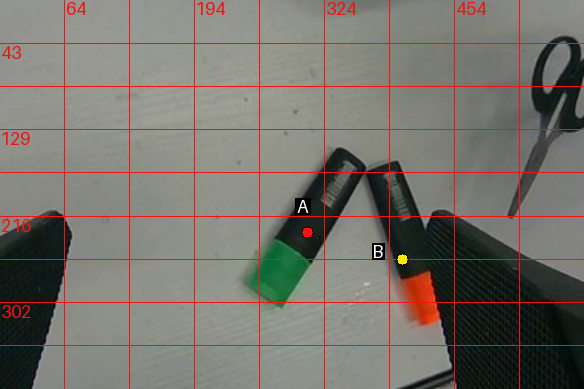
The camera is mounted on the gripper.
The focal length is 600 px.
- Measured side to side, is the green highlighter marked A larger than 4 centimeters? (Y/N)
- N
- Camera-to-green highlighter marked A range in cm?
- roughly 35.9 centimeters
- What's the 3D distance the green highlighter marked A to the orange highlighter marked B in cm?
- roughly 6.8 centimeters
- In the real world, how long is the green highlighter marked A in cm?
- roughly 10.4 centimeters
